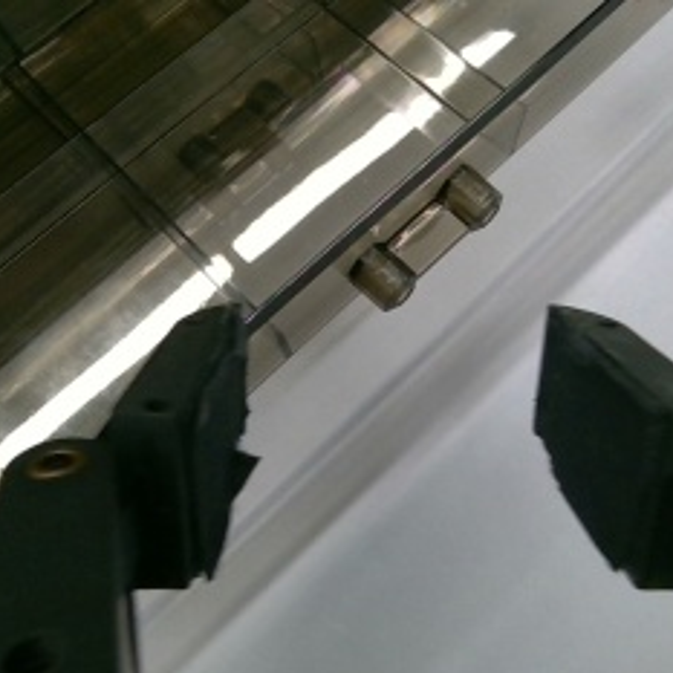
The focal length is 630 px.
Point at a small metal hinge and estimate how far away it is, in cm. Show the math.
Location: (428, 235)
Edges: (365, 293), (486, 180)
Size in the image = √((486 − 365)² + (293 − 180)²) = 166 px
Physical size ≈ 3.4 cm
Depth = focal length × physical size ÷ size in the image = 630 × 3.4 ÷ 166 = 12.9 cm
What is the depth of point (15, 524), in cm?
6.2
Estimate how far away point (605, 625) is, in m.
0.145
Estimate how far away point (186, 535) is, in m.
0.077
